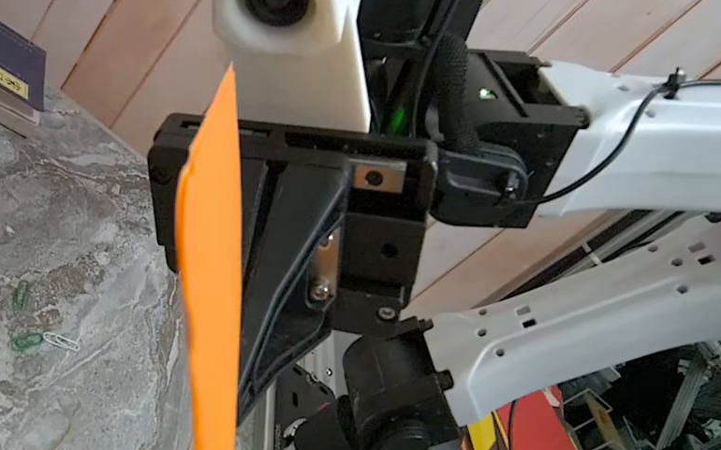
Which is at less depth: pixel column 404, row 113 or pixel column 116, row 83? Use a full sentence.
Of pixel column 116, row 83 and pixel column 404, row 113, the one nearer the lens is pixel column 404, row 113.
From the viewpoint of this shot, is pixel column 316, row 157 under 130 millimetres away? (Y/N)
N.
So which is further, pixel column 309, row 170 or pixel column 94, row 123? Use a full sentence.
Between pixel column 309, row 170 and pixel column 94, row 123, the more distant from the lens is pixel column 94, row 123.
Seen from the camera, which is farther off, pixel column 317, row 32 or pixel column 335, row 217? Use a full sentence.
Measured from the camera, the farther of pixel column 317, row 32 and pixel column 335, row 217 is pixel column 335, row 217.
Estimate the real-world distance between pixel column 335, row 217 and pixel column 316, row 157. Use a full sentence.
The 3D distance between pixel column 335, row 217 and pixel column 316, row 157 comes to 20 millimetres.
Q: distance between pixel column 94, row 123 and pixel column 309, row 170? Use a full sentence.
The distance of pixel column 94, row 123 from pixel column 309, row 170 is about 448 millimetres.
